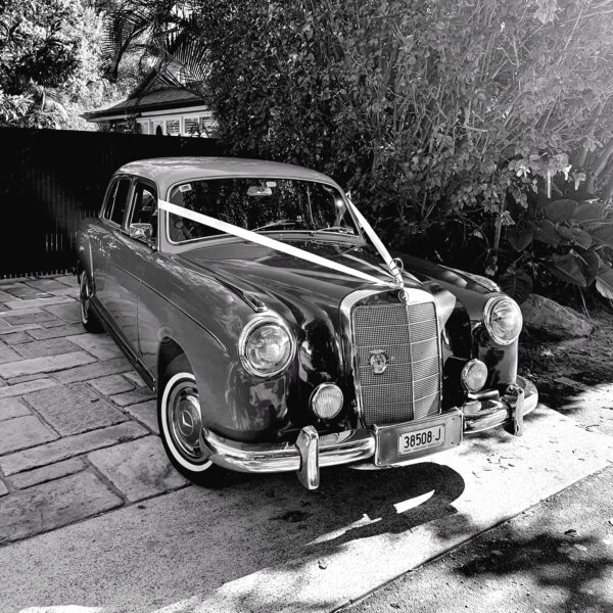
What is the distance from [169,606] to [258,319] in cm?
131

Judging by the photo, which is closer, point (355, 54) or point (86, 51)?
point (355, 54)

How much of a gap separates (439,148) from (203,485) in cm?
386

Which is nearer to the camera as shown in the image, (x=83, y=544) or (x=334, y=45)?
(x=83, y=544)

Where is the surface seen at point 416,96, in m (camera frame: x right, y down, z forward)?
(1.05, -2.01, 6.10)

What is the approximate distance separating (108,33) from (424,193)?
32.6 feet

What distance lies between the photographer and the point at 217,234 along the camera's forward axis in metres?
4.16

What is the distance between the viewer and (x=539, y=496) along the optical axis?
12.1 feet

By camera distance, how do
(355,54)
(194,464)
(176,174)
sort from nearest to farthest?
(194,464) → (176,174) → (355,54)

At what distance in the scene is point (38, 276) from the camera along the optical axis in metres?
8.97

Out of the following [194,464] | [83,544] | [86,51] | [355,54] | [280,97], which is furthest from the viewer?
[86,51]

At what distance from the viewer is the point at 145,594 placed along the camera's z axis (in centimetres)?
275

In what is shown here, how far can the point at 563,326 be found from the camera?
23.1ft

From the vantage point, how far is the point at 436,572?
9.80 feet

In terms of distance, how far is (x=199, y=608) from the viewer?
267 centimetres

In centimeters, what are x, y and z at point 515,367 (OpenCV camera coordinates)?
(128, 37, 389)

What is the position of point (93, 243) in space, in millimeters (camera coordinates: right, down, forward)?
(-1855, -547, 5543)

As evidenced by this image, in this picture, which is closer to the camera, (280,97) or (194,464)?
(194,464)

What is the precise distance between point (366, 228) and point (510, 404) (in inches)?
54.7

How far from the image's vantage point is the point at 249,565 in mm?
2982

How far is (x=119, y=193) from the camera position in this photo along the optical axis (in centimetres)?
534

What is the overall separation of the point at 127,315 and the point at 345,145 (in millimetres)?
3517

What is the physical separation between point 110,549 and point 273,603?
0.86 m
